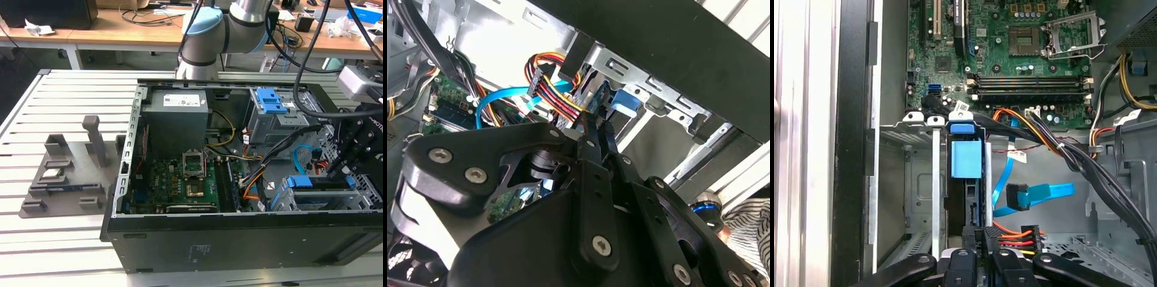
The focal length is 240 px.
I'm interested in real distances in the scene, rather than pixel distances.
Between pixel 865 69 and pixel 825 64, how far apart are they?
24.0cm

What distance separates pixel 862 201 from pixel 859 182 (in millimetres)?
13

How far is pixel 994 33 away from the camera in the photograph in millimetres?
321

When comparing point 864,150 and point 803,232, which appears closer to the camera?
point 864,150

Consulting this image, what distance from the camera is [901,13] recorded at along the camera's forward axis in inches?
11.48

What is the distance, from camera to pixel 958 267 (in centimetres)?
9.9

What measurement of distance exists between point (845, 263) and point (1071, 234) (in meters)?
0.276

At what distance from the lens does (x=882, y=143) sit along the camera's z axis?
235 mm

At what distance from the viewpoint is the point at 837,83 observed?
0.515ft

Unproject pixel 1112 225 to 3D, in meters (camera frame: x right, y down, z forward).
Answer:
(0.174, 0.092, 0.275)

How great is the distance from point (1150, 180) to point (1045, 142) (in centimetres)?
9.7

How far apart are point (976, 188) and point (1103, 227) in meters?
0.215

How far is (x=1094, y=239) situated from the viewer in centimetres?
30.6

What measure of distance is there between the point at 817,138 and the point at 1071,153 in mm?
332

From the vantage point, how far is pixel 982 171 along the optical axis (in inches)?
6.95

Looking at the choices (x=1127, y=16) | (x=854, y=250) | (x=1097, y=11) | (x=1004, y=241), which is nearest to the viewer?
(x=854, y=250)

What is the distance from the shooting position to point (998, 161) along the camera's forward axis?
0.320 metres

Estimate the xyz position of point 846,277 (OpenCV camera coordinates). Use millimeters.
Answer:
(-73, 82, 146)

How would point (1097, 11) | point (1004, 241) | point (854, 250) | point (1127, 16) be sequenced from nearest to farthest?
point (854, 250) → point (1004, 241) → point (1127, 16) → point (1097, 11)

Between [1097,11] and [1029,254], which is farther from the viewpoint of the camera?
[1097,11]

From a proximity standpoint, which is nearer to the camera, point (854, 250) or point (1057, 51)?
point (854, 250)

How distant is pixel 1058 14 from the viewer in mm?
320

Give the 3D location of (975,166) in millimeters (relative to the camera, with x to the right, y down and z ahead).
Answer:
(8, 14, 167)
